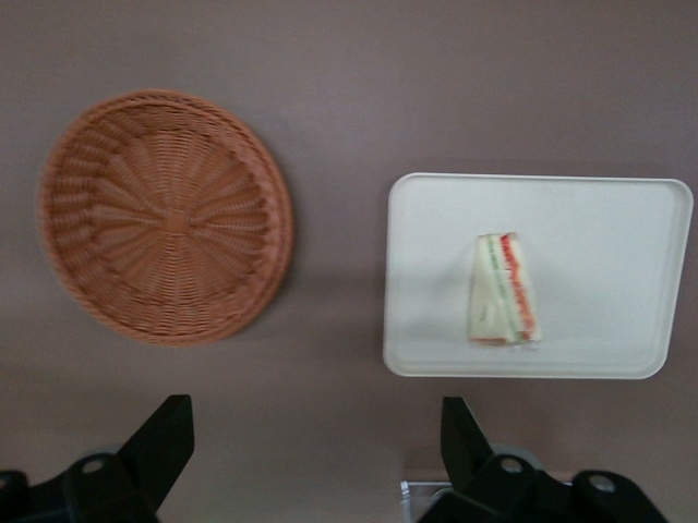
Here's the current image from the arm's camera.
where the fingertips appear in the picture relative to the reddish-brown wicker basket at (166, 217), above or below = below
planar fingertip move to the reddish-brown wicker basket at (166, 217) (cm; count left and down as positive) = [21.6, -5.3]
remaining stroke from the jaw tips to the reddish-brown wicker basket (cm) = 37.5
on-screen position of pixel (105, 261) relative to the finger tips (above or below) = above
